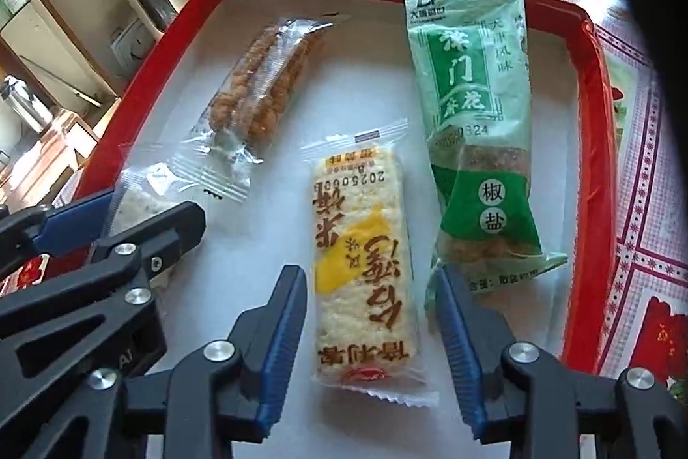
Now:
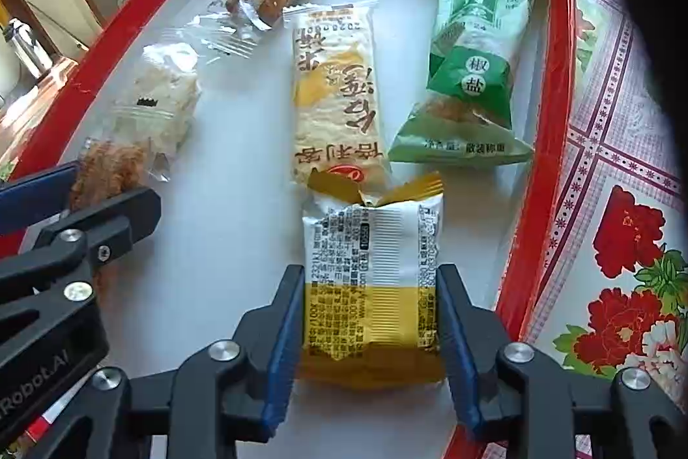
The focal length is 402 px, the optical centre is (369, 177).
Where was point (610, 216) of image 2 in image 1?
[646, 333]
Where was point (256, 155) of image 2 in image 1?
hidden
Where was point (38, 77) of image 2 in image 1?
[39, 131]
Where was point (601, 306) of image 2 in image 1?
hidden
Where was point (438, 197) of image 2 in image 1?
hidden
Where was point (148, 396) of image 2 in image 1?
on the gripper
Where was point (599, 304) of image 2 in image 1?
hidden
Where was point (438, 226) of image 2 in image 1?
hidden
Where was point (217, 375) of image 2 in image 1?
on the gripper
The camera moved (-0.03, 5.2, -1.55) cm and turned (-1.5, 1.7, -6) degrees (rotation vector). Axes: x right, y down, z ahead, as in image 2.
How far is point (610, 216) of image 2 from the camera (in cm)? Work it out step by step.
In image 1: (646, 333)
Lens distortion: too large to triangulate
Estimated depth ≈ 13.9 cm
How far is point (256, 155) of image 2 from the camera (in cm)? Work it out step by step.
In image 1: hidden, so can't triangulate
Estimated depth ≈ 14.6 cm
